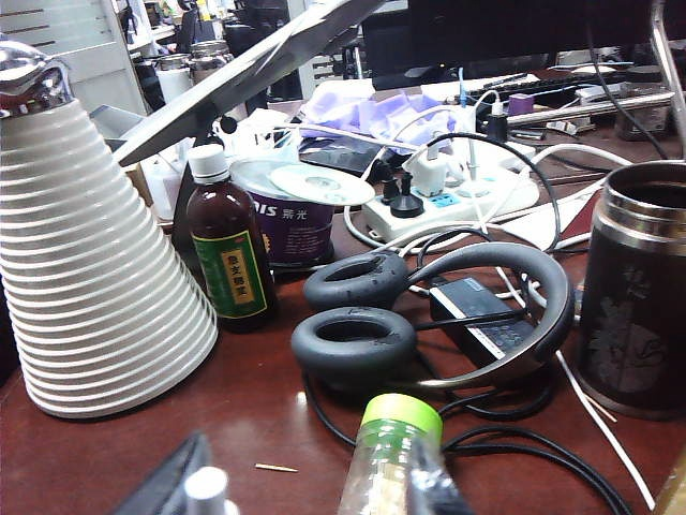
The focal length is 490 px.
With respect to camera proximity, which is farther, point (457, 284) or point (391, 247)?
point (391, 247)

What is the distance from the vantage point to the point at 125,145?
45.0 cm

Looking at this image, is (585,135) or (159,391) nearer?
(159,391)

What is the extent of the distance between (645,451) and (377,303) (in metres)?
0.215

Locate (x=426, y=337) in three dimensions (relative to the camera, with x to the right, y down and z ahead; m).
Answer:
(0.069, 0.073, 0.434)

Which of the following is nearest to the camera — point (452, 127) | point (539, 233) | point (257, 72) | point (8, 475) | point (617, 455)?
point (617, 455)

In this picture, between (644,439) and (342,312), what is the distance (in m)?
0.228

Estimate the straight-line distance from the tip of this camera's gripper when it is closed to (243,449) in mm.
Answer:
286

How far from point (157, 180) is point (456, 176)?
0.380m

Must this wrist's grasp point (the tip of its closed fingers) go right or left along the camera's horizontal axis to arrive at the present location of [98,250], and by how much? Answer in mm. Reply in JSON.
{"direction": "left", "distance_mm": 178}

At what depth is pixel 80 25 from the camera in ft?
7.447

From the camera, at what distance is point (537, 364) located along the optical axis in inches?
13.84

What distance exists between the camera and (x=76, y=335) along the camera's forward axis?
372 mm

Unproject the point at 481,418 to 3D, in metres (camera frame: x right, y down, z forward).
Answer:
(0.095, 0.117, 0.352)

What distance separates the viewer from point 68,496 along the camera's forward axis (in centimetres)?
33.6

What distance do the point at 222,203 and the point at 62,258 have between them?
0.414 feet

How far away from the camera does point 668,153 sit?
71.6 centimetres

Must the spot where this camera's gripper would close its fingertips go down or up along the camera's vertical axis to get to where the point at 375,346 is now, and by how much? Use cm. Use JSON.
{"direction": "down", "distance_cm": 2.8}

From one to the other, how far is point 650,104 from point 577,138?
118 millimetres

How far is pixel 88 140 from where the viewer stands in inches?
14.27

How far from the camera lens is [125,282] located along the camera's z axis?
1.252 ft

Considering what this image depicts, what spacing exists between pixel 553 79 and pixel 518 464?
986 mm

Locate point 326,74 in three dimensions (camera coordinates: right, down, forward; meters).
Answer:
(-0.117, -0.930, 2.509)

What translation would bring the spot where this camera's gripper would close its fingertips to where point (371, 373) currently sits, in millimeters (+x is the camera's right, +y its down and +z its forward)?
(25, 48, 254)

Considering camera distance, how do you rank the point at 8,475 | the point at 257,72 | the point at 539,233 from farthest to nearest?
the point at 539,233
the point at 257,72
the point at 8,475

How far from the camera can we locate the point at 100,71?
232.5 cm

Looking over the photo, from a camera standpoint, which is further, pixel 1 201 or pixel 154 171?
pixel 154 171
